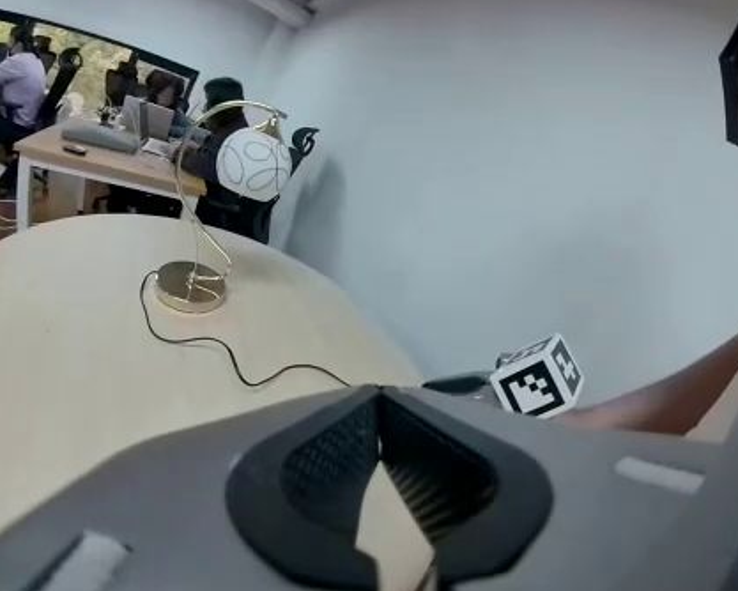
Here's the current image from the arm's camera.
Input: What distance separates the point at <418, 227> from the lamp at pixel <253, 161> in mm? Leave out the unit.
Output: 813
Input: Please identify which of the point at <606, 266> and the lamp at pixel <253, 161> is nearest the camera.
Output: lamp at pixel <253, 161>
Input: How far is the point at <397, 234> from where the picture was taken in mm? Leave out the unit.
Output: 1148
Input: Given 430 mm, is the point at <271, 283> nearer the camera than that?
Output: no
Input: does the camera sit more than 200 mm from the point at <193, 365>
Output: yes
Input: Compare the point at <133, 289> with the point at <418, 227>: which one is closer to the camera?
Output: point at <133, 289>
Input: Can you tell if the point at <291, 55> is more than 5000 mm away from the camera?
Output: no
